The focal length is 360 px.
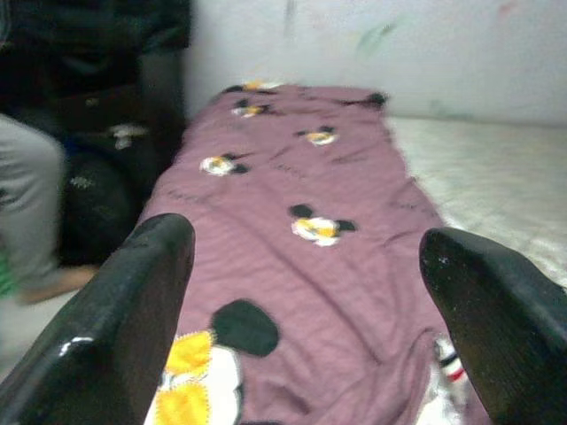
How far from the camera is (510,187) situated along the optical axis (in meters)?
0.977

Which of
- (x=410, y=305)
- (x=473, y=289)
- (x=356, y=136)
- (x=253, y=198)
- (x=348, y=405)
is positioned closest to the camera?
(x=473, y=289)

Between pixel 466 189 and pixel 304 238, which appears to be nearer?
pixel 304 238

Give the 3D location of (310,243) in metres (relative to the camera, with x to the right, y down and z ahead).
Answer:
(0.046, 0.060, 0.677)

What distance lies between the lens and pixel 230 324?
1.681 feet

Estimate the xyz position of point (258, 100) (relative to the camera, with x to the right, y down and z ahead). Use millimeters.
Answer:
(-99, -397, 1285)

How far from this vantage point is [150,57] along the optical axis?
40.59 inches

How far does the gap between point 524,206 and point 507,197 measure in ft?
0.151

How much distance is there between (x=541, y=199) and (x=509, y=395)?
105.6 centimetres

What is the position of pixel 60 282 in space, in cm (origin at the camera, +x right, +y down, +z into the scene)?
(-66.2, 20.9, 105.6)

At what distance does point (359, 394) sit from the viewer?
1.244 feet

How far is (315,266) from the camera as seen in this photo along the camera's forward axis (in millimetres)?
623

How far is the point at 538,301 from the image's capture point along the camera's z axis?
0.200 feet

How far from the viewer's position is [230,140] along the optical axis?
105.4 cm

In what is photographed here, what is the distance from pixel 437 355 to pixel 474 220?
0.502m

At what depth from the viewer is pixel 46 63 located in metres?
1.001

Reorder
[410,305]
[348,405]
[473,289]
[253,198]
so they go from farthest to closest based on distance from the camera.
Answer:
[253,198] > [410,305] > [348,405] > [473,289]

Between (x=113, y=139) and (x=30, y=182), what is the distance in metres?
0.316

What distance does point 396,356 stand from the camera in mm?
411

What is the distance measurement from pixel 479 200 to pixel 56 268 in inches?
46.44

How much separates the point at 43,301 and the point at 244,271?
79.6 centimetres

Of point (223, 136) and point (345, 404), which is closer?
point (345, 404)

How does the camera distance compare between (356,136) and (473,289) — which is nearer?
(473,289)
